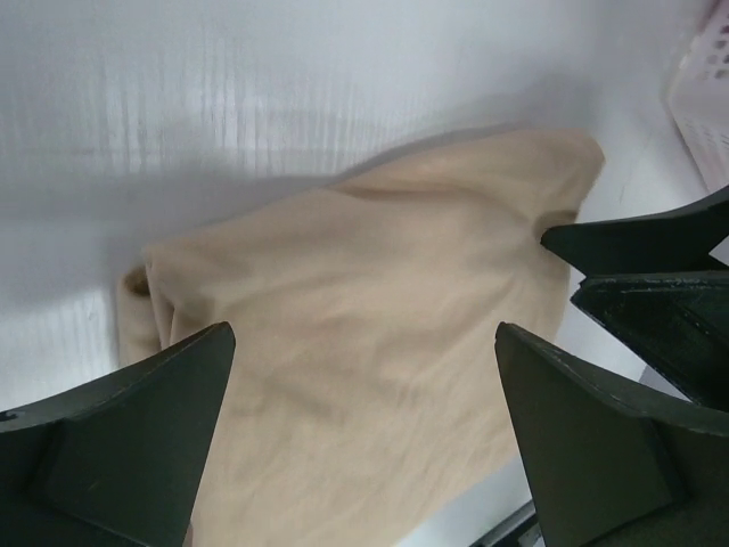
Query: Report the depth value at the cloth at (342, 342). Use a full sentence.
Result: The cloth at (342, 342) lies at roughly 8.1 in from the camera.
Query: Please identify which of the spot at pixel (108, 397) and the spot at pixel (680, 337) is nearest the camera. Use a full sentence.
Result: Between the spot at pixel (108, 397) and the spot at pixel (680, 337), the one closer to the camera is the spot at pixel (108, 397).
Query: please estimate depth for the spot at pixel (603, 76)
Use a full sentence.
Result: The distance between the lens and the spot at pixel (603, 76) is 10.8 in.
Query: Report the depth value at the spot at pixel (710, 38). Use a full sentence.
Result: Along the camera's viewing axis, the spot at pixel (710, 38) is 12.2 in out.
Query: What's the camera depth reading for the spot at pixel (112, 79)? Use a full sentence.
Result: In this image, the depth of the spot at pixel (112, 79) is roughly 5.1 in.
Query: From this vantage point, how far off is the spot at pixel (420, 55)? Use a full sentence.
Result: The z-distance from the camera to the spot at pixel (420, 55) is 7.4 in.
